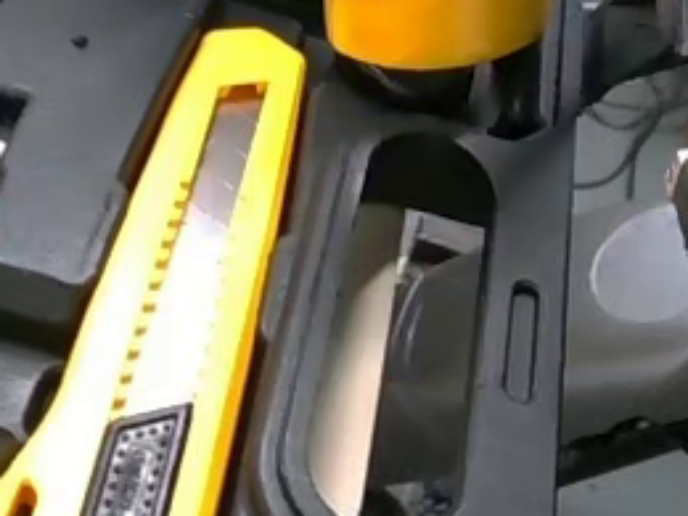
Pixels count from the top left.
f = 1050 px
- The spot at 385,334 is how far from the spot at 329,160, in millimetres? Roughly is fine.
- They're about 37 millimetres apart.
- The spot at 244,295 is how far from the spot at 30,437, in millimetres? Roughly is fine.
- They're about 45 millimetres apart.
- The spot at 662,17 is how far from the spot at 141,392, in millimetres? Roughly is fine.
- They're about 142 millimetres apart.
- From the camera, how far is the spot at 329,160, in millimetres? Roughly is fine.
- About 206 millimetres from the camera.
- If you measured from the camera, would the spot at 30,437 or the spot at 385,334 be closer?
- The nearer one is the spot at 30,437.
- What distance separates the spot at 244,295 from the camera, in millimetres? Roughly is fine.
- Its depth is about 188 millimetres.
